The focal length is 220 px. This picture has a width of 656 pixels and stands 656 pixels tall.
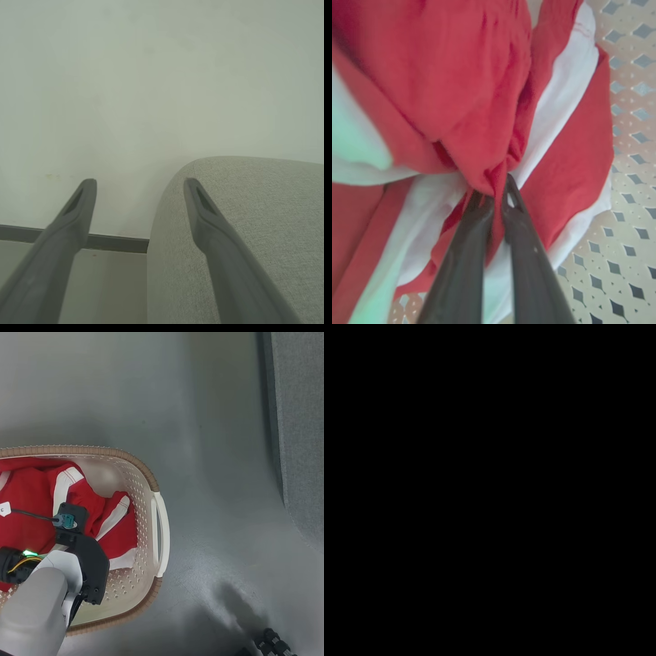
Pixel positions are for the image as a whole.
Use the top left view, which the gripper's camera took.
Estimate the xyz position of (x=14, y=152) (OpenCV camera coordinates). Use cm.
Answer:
(-30.3, -2.1, 43.2)

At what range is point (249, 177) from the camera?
29.5cm

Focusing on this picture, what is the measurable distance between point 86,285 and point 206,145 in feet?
1.311

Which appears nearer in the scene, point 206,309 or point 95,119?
point 206,309

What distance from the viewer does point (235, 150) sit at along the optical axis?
444mm

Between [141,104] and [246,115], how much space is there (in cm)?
19.2

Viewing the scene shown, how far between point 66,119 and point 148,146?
0.164 m

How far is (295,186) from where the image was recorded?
27.3 cm

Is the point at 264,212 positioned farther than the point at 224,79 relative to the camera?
No

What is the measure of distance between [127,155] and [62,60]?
0.200m

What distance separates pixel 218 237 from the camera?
7.8cm

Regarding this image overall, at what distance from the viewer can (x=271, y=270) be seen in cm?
16.8

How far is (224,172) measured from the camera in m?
0.317

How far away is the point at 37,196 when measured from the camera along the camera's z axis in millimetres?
477

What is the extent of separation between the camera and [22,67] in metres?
0.370

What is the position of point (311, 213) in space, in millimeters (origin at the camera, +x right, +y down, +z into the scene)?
(150, 52, 222)

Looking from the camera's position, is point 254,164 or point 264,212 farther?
point 254,164

